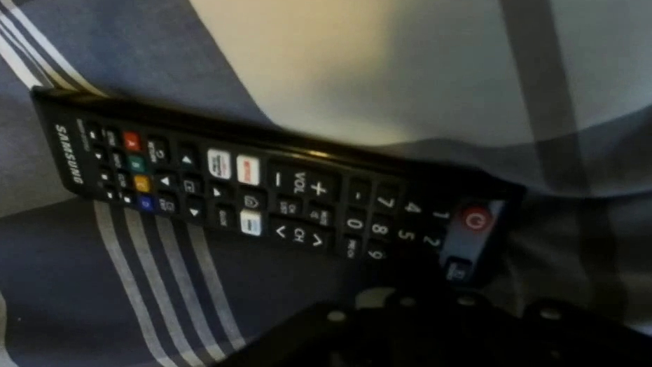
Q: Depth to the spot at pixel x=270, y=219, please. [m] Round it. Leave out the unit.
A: 0.16
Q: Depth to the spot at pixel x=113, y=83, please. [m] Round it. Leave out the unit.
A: 0.17
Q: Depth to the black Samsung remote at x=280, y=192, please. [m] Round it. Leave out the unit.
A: 0.15
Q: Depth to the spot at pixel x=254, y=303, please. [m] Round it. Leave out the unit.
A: 0.18
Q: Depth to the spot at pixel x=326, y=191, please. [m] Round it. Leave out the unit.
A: 0.15
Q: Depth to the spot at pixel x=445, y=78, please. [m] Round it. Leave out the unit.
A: 0.12
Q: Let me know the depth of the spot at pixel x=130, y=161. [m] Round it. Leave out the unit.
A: 0.17
